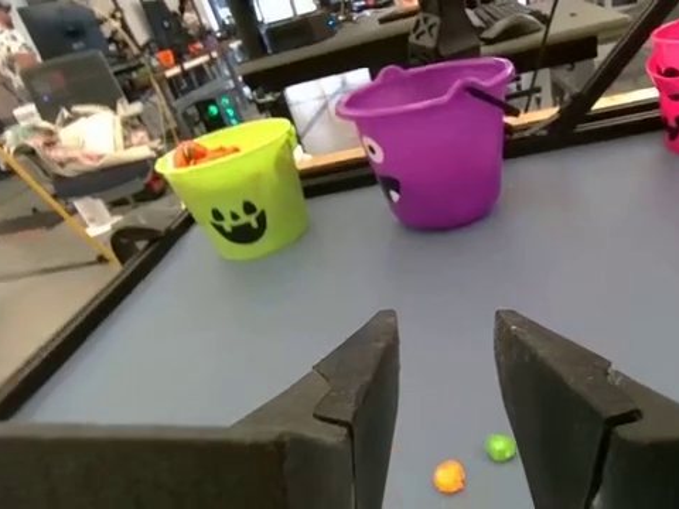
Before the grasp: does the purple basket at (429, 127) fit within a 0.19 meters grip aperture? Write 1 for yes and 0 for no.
1
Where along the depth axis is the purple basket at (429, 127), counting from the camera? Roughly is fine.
around 0.37 meters
